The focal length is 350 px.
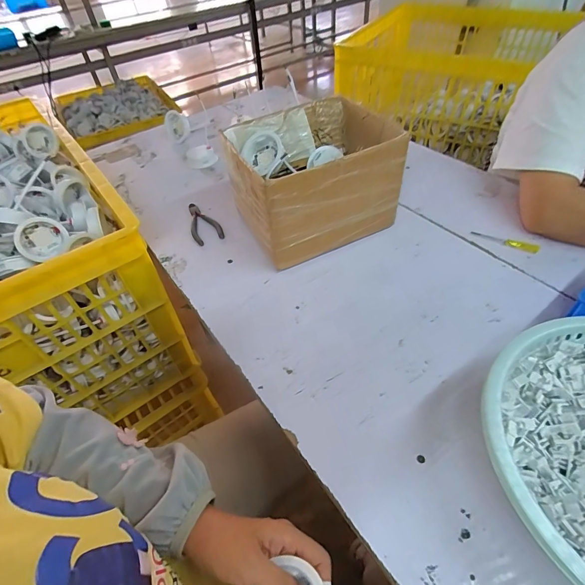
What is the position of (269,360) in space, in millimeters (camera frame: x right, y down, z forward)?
(-30, 87, 443)

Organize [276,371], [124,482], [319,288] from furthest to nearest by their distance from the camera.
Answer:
[319,288]
[276,371]
[124,482]

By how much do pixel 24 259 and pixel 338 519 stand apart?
0.987 meters

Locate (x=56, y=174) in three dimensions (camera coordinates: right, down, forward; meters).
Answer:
(-0.507, -0.252, 0.747)

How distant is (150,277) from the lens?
24.26 inches

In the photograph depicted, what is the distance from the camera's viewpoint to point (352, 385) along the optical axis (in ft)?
1.342

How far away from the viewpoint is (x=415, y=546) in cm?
30.6

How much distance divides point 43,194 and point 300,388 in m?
0.626

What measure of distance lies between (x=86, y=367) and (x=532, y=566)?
0.700 metres

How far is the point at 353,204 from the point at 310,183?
0.298 feet

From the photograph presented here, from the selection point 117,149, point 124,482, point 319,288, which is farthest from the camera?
point 117,149

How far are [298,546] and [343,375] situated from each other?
17.7 cm

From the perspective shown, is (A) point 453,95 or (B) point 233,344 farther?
(A) point 453,95

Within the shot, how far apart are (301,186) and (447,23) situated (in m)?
1.569

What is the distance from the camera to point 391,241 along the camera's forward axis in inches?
22.77

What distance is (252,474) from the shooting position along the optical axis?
54.2 centimetres

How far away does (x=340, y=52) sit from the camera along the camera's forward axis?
1.172 metres

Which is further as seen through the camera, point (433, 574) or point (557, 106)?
point (557, 106)

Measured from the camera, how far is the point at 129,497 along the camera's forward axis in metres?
0.303

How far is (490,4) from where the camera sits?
1.454 m

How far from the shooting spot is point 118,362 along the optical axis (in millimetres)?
724

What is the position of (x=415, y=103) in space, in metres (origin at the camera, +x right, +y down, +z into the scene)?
(0.423, -0.654, 1.201)
